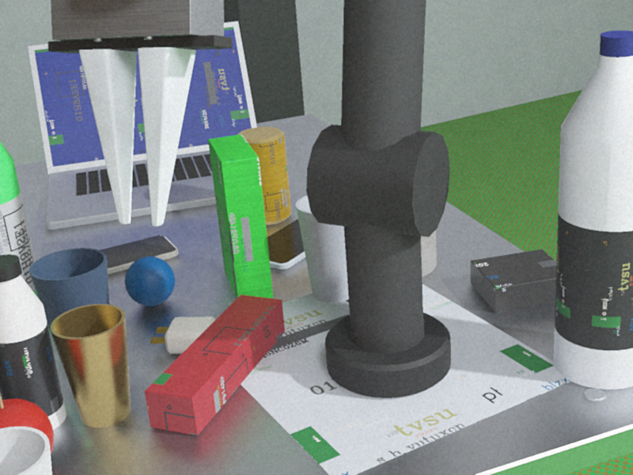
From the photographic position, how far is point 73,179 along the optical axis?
1.459 metres

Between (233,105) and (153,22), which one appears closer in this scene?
(153,22)

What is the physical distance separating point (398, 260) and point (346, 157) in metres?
0.104

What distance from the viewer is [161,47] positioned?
48.8cm

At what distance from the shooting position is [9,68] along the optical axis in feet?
10.574

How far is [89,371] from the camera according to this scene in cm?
80.3

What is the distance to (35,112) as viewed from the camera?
331.3 centimetres

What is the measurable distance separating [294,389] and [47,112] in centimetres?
84.1

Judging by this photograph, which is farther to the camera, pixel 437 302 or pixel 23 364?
pixel 437 302

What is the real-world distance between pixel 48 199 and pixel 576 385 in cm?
85.9

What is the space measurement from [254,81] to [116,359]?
2.606 metres

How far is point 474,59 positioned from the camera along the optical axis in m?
4.139

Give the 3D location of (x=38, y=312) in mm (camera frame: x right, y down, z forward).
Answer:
(-243, 65, 801)

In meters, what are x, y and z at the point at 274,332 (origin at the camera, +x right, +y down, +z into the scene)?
(-0.044, 0.098, 0.944)

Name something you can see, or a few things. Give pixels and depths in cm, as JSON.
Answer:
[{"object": "box", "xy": [214, 365], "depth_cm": 84.2}]

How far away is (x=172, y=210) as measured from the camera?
1.326 meters

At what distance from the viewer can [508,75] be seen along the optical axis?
425.8cm

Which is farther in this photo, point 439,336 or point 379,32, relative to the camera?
point 439,336
